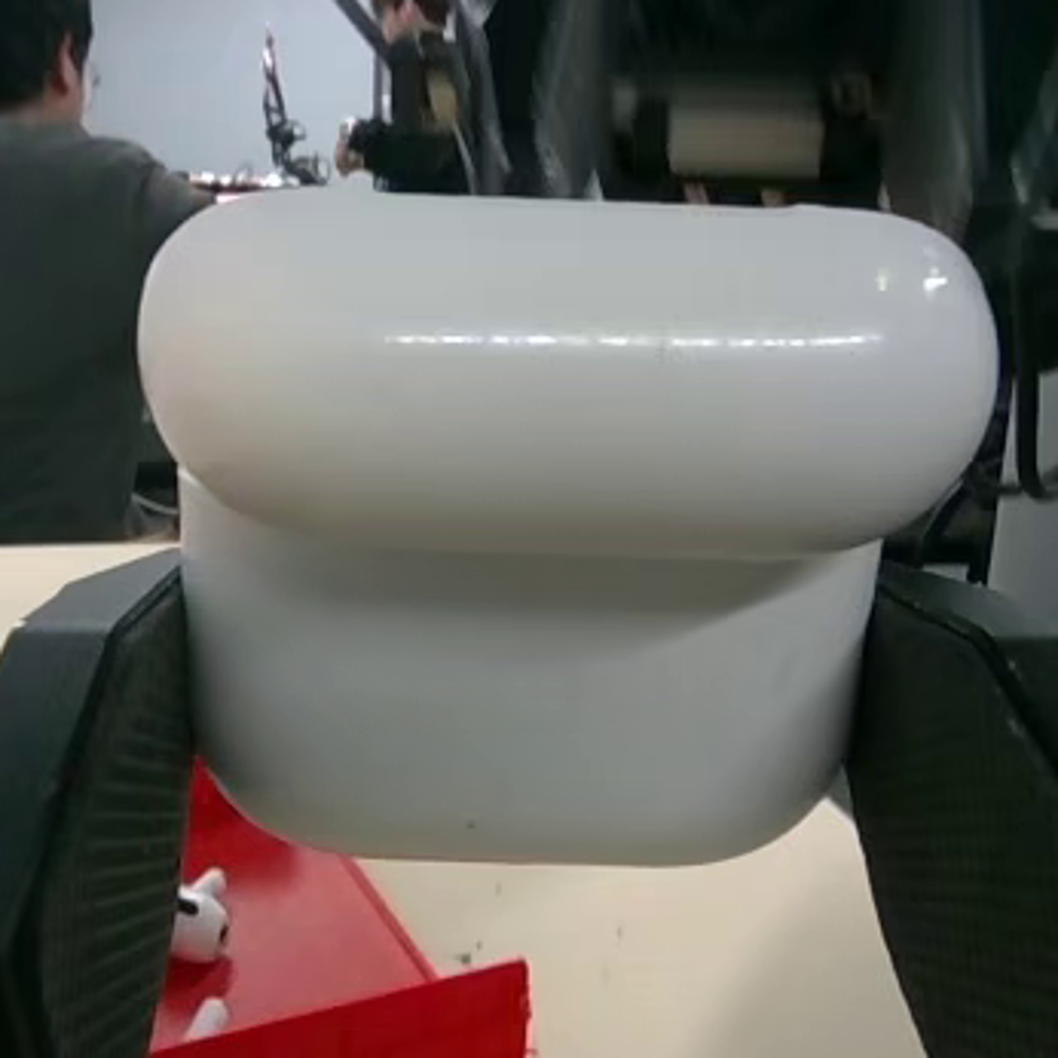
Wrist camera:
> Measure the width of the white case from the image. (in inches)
2 in.
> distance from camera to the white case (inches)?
3 in.
